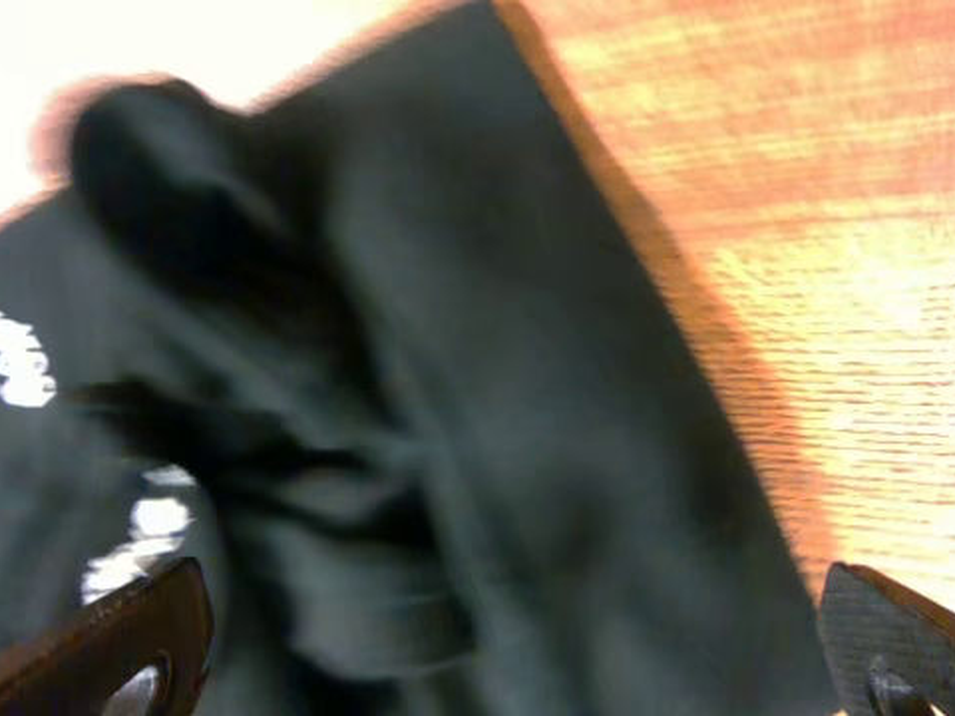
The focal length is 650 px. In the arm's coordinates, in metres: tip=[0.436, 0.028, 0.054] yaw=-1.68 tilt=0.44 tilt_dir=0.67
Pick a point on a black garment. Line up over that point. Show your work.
Black garment: pixel (325, 281)
Where the gripper would land: (596, 498)
Error right in the image ≈ -0.061 m
Error up in the image ≈ 0.045 m
Image right, in the arm's axes = (cos(yaw), sin(yaw)) = (cos(-1.68), sin(-1.68)) = (-0.109, -0.994)
Image up, in the arm's axes = (-sin(yaw), cos(yaw)) = (0.994, -0.109)
Move = error right × image right + error up × image up = -0.061 × (-0.109, -0.994) + 0.045 × (0.994, -0.109) = (0.051, 0.056) m
Target = tip + move = (0.436, 0.028) + (0.051, 0.056) = (0.487, 0.084) m
Length of the move = √(0.051² + 0.056²) = 0.076 m
Lined up before moving (within 0.02 m)? 0.076 ≥ 0.02, so no
